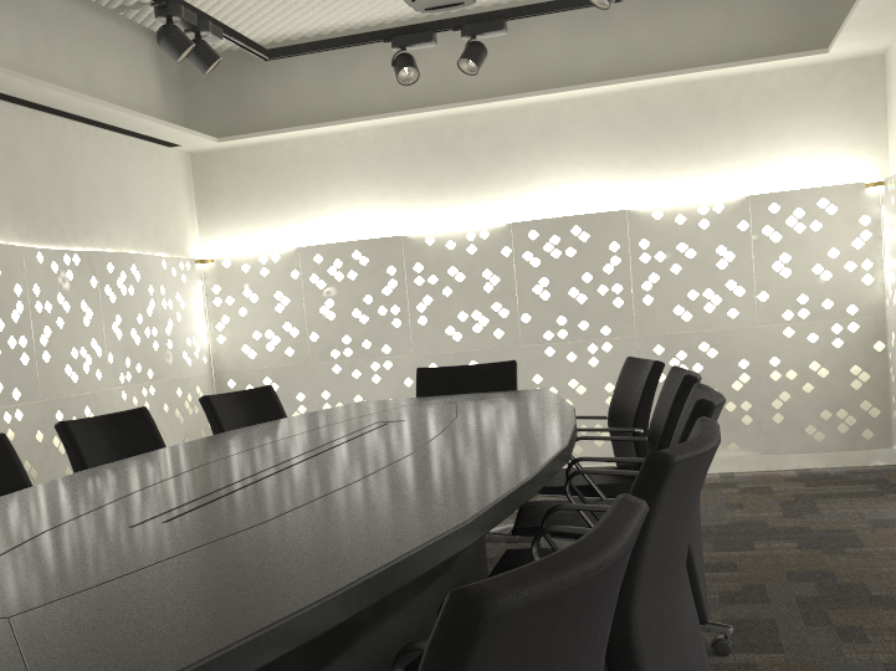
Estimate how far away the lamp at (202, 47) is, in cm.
390.9
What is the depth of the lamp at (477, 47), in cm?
428.1
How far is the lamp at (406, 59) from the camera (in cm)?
435.1
